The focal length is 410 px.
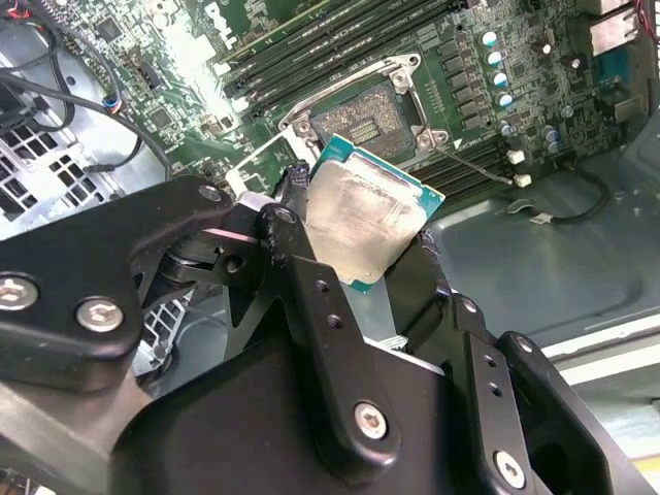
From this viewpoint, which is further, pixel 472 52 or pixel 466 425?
pixel 472 52

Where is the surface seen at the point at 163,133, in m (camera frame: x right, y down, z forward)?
(-0.116, -0.079, 0.288)

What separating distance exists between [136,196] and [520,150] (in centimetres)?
25.7

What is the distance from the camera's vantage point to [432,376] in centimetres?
8.9

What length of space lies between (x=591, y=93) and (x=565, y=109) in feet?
0.060

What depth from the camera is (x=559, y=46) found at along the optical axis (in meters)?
0.251

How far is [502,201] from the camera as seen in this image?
0.306 m

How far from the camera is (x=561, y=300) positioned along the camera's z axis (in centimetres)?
22.0

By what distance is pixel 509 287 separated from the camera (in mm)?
244

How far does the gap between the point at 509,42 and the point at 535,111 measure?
0.167 ft

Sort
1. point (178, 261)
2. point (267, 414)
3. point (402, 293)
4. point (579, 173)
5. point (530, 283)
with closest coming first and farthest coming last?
point (267, 414)
point (178, 261)
point (402, 293)
point (530, 283)
point (579, 173)

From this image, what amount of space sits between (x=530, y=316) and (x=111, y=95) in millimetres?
286

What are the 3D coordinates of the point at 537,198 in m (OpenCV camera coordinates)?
(0.149, -0.034, 0.290)

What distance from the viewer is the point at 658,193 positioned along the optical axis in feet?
0.714

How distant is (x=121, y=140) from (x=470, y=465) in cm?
31.9

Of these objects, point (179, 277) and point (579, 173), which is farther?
point (579, 173)

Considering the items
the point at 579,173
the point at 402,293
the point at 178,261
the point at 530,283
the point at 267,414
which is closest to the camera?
the point at 267,414

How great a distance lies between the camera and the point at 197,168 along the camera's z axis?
30.3 centimetres

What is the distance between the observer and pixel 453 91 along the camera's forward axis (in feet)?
0.877

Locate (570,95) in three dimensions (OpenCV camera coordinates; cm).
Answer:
(16.1, -9.9, 26.8)

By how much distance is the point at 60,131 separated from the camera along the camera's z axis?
11.98 inches
